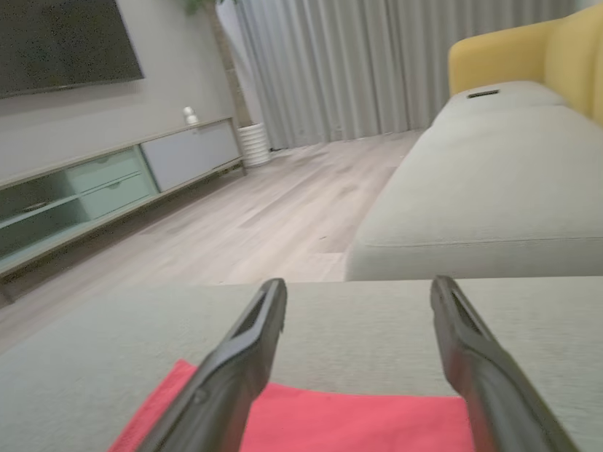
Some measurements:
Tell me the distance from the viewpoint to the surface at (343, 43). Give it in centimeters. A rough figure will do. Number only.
354
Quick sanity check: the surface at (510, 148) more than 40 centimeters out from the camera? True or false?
true
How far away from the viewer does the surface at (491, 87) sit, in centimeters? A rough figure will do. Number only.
195
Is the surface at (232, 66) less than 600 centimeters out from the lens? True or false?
true
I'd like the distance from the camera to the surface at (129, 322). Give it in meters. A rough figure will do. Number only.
0.46
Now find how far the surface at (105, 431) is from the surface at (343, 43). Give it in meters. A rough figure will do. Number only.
3.81
